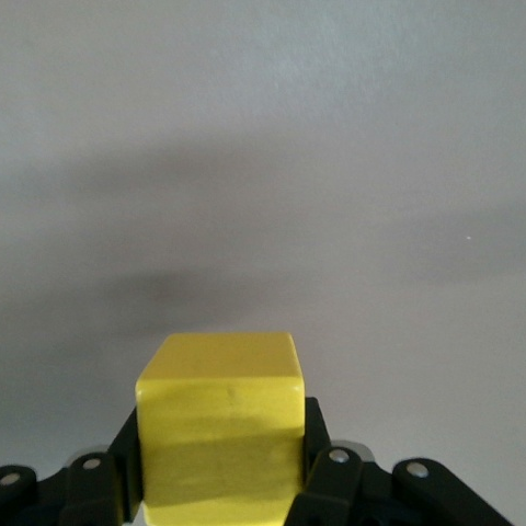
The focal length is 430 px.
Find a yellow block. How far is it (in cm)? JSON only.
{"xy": [219, 397], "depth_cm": 12.1}
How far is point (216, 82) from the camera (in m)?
0.276
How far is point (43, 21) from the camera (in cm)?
26.3
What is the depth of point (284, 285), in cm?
32.6
